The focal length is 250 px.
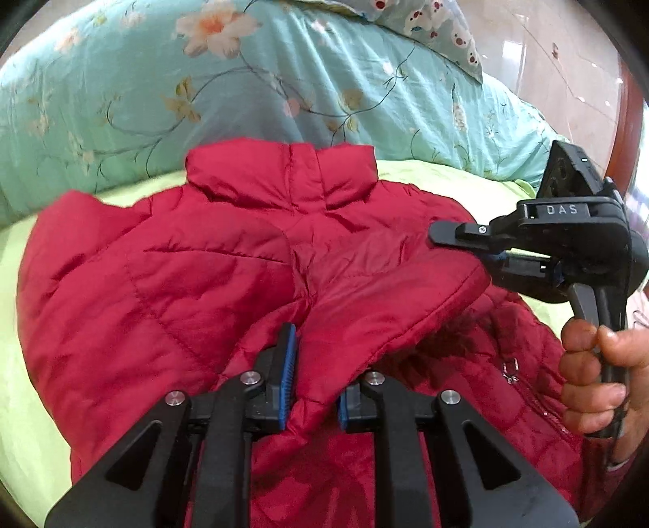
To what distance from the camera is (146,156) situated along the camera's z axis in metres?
0.291

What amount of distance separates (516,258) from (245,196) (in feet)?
0.911

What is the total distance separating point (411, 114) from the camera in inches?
15.78

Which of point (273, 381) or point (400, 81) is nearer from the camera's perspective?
point (273, 381)

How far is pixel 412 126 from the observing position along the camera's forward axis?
0.414m

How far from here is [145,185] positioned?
1.020 feet

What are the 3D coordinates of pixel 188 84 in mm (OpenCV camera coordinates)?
(-171, -249, 246)

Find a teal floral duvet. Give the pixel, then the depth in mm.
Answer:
[202, 81], 252 mm

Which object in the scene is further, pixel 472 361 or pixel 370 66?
pixel 370 66

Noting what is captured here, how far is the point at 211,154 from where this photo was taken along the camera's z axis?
10.81 inches

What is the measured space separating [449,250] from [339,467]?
16.0 cm

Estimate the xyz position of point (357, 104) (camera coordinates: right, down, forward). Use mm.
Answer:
(76, -272, 358)

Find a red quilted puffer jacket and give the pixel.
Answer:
(194, 260)

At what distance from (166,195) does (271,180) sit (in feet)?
0.426

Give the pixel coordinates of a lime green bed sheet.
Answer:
(20, 367)

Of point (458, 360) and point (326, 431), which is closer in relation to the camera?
point (326, 431)

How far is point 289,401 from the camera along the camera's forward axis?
0.253 ft

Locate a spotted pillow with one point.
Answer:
[438, 24]

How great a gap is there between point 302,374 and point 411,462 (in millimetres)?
54

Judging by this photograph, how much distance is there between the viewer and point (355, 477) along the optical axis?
0.384ft

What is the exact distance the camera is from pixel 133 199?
293 millimetres
